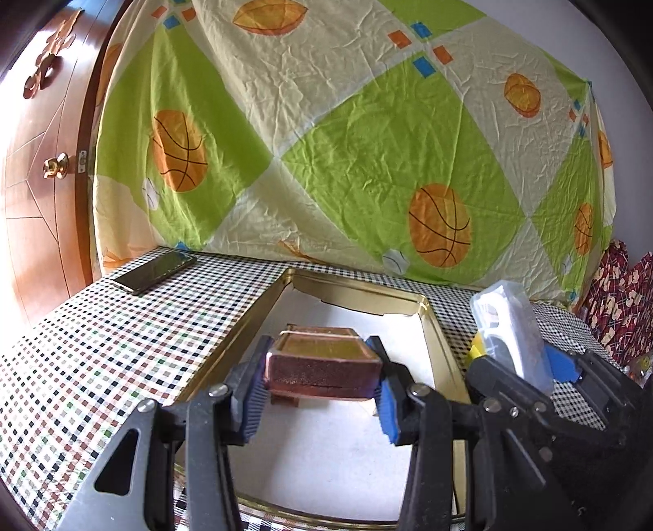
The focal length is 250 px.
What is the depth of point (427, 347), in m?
0.269
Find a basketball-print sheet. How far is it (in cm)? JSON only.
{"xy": [327, 143], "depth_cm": 36.9}
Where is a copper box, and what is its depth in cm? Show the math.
Position in the image: (322, 367)
Opposite edges: (265, 359), (382, 366)
Apparent size = √((382 − 265)² + (366 − 359)²) = 117 px
Real size ≈ 4.2 cm
Depth = focal length × real size ÷ apparent size = 250 × 4.2 ÷ 117 = 9.0 cm
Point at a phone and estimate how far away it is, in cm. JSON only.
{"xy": [154, 271], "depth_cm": 34.9}
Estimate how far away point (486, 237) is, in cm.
43.1
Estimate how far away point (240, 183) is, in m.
0.408
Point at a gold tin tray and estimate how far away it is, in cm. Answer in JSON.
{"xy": [443, 347], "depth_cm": 22.1}
